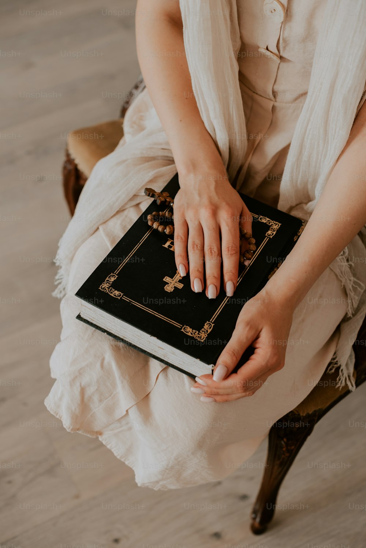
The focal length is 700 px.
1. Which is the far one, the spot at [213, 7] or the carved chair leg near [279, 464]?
the carved chair leg near [279, 464]
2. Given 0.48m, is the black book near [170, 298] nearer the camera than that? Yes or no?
no
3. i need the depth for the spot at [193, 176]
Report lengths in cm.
103.8cm
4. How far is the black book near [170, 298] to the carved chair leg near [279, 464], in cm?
38.8cm
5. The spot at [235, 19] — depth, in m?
0.994m
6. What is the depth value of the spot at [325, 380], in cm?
107.0cm
